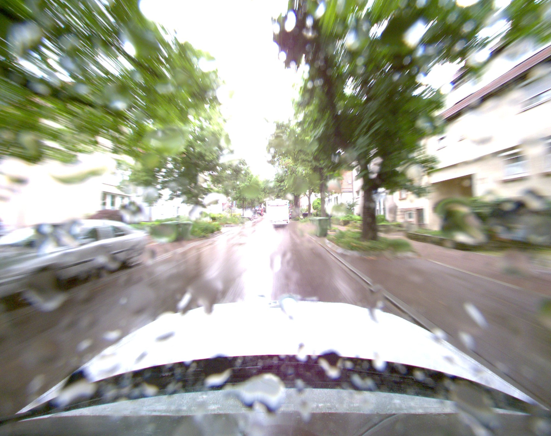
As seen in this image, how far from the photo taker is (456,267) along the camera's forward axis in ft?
19.6

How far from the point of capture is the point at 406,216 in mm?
18249

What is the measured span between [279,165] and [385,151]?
26571 mm

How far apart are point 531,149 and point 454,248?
5735 mm

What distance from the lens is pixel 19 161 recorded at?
6225 mm

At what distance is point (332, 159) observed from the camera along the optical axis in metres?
9.81

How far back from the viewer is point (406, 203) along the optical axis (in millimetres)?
18105

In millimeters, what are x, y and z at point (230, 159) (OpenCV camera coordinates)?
(-3379, -4260, 17346)

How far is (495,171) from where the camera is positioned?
11201 mm

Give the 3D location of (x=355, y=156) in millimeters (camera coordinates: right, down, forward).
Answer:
(2552, -1936, 7546)

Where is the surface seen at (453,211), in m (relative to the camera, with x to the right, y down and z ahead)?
(6.97, -0.26, 9.31)

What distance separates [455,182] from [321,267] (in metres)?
14.1

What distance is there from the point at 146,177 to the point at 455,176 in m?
17.9

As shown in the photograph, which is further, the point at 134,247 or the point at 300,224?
the point at 300,224

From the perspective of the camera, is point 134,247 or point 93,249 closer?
point 93,249

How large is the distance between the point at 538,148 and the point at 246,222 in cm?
3005

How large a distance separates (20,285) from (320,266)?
6.11 m

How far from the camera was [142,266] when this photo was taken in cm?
705

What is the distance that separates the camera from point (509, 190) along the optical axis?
34.8 feet

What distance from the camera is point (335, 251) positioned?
27.5 feet

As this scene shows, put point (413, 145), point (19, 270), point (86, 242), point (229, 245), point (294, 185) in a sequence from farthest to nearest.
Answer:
point (294, 185), point (229, 245), point (413, 145), point (86, 242), point (19, 270)

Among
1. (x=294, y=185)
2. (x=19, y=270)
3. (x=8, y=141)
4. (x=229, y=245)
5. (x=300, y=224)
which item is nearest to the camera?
(x=19, y=270)
